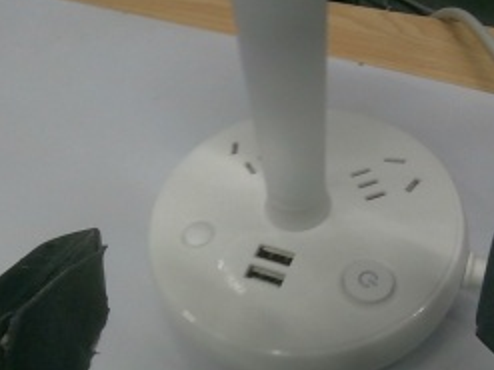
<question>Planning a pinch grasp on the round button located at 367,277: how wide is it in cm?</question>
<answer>1.5 cm.</answer>
